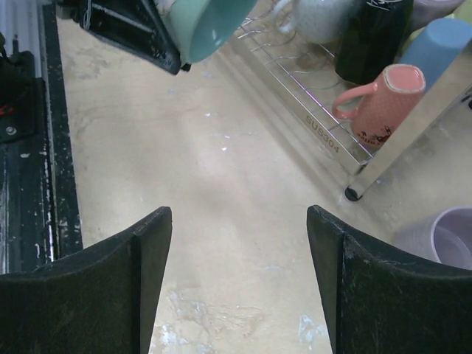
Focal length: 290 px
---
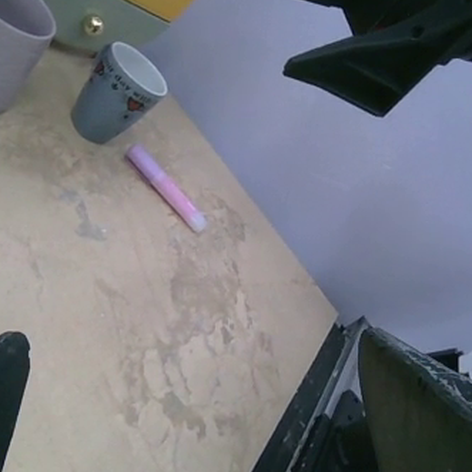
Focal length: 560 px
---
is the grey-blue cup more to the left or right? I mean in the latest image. Left
